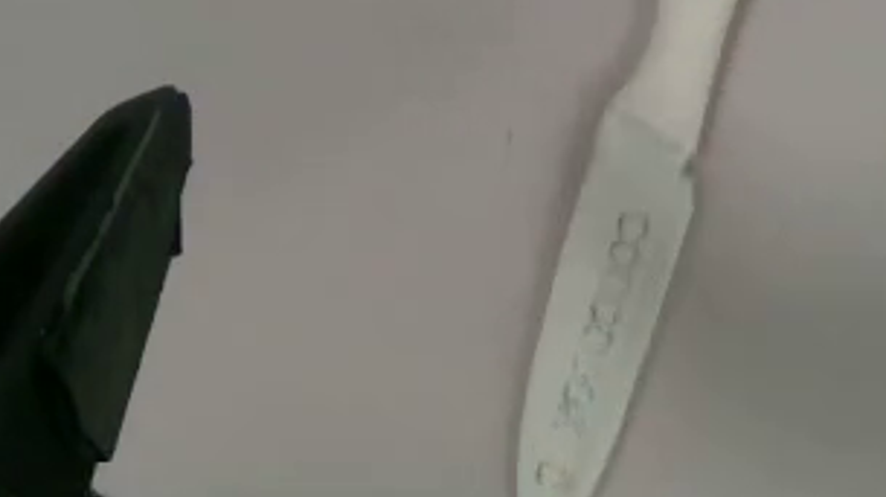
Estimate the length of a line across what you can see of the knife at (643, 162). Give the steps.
Actual size: about 2.3 cm
Opposite edges: (596, 148), (694, 177)
Size in pixels = sqrt((694 - 596)^2 + (177 - 148)^2) = 102 px
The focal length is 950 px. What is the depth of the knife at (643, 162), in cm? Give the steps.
Distance = focal length * actual size / size in pixels = 950 * 2.3 / 102 = 21.4 cm
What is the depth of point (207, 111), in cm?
23.6
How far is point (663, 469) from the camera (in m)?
0.22
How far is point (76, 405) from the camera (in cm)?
8.5
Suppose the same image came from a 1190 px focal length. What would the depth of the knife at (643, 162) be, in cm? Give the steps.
Distance = focal length * actual size / size in pixels = 1190 * 2.3 / 102 = 26.8 cm
